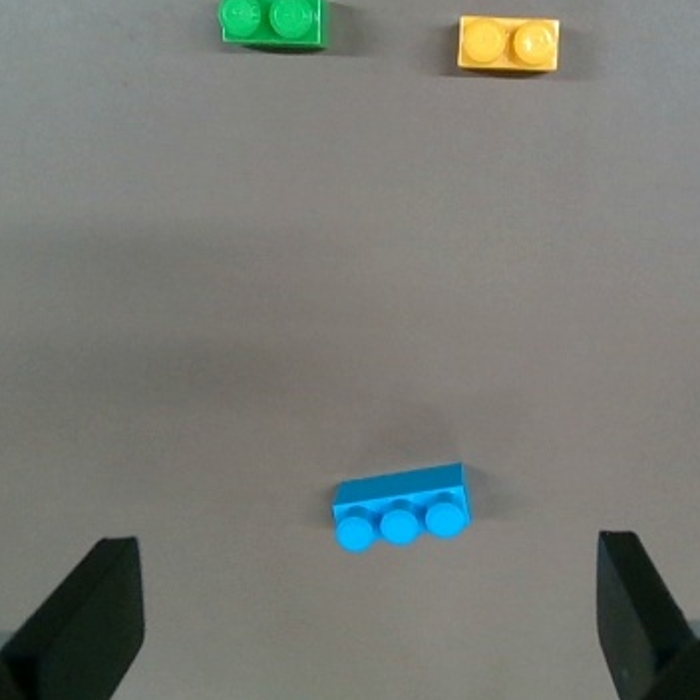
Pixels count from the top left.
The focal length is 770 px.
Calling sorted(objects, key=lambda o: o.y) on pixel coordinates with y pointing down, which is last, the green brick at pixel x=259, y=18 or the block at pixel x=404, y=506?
The block
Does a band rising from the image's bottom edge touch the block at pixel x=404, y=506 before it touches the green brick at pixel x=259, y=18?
Yes
